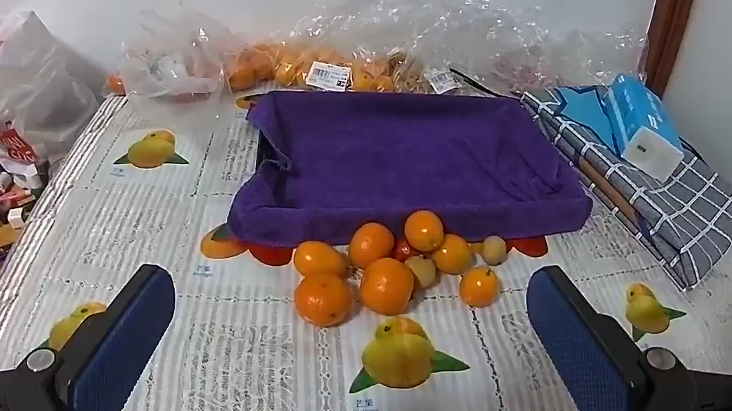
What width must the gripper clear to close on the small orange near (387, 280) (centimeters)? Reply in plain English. That'd be about 3.9 centimetres.
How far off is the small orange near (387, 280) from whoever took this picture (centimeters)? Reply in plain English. It's about 29.9 centimetres away.
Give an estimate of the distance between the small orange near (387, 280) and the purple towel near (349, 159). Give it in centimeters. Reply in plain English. That's roughly 18.5 centimetres.
